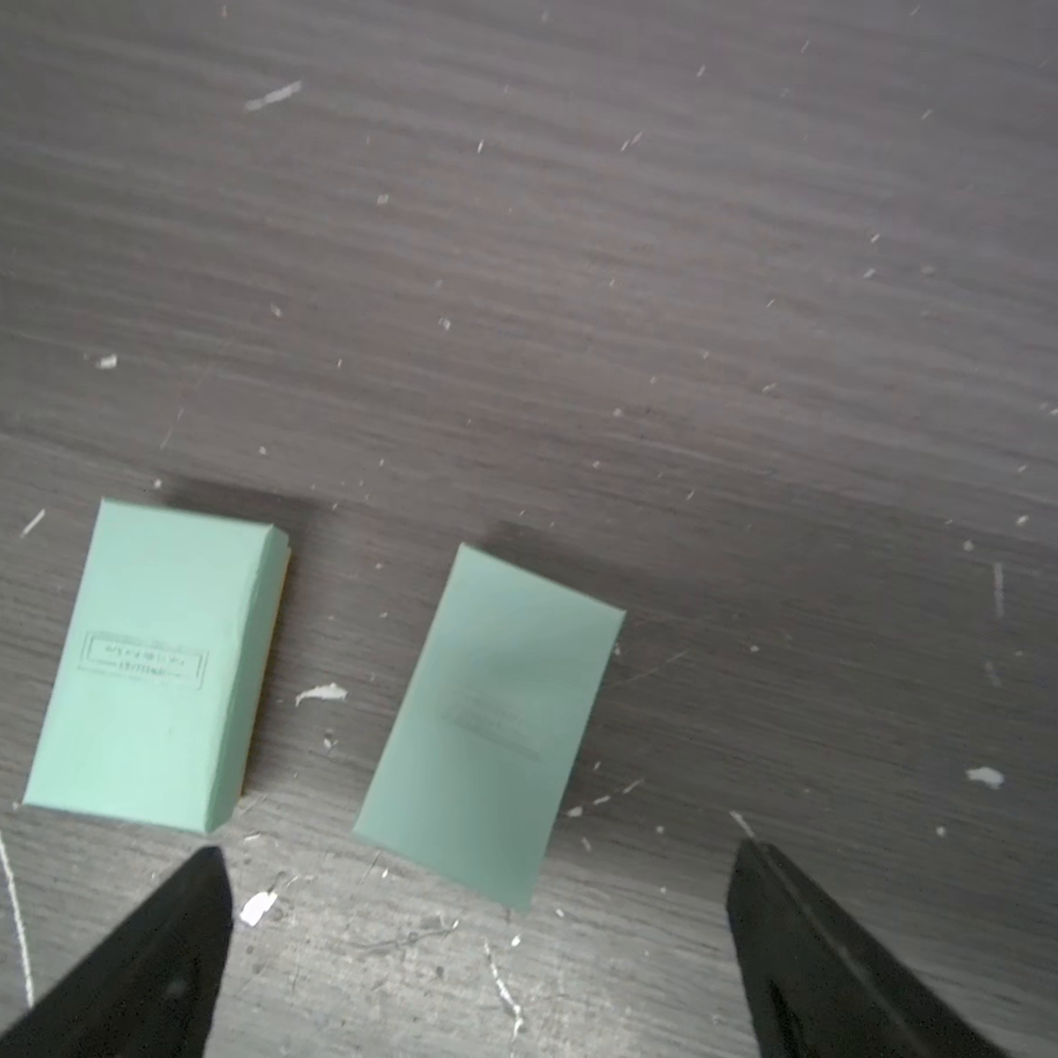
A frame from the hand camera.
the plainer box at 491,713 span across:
5 cm
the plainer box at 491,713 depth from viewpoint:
16 cm
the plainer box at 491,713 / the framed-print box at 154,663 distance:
9 cm
